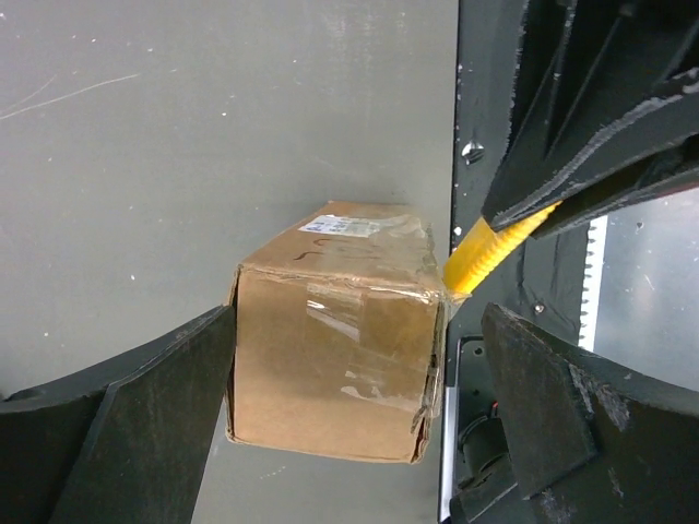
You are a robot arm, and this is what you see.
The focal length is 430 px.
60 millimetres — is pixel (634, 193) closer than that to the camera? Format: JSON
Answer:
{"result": false}
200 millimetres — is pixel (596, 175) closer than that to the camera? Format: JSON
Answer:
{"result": true}
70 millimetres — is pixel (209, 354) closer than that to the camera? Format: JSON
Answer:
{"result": false}
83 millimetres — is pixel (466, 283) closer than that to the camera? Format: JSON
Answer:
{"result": false}
